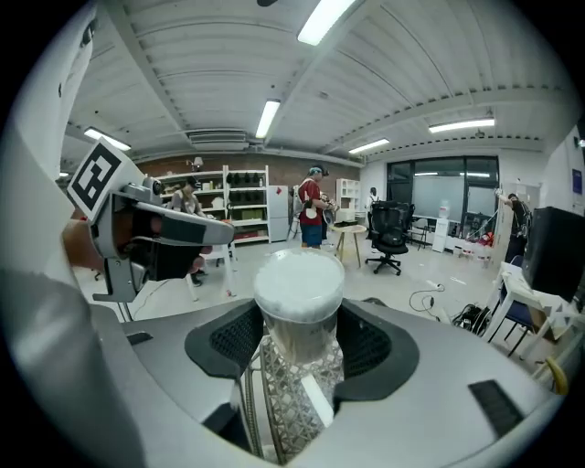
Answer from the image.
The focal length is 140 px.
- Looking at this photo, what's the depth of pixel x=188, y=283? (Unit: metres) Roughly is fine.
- 1.31 metres from the camera.
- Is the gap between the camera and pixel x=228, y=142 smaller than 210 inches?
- Yes.
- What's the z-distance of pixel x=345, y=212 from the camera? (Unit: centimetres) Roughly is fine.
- The camera is 462 centimetres from pixel x=345, y=212.
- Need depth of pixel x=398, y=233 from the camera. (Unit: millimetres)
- It's 1982 millimetres away.
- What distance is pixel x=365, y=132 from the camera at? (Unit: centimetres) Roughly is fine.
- 255 centimetres, roughly.
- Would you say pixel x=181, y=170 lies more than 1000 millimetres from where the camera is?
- Yes.
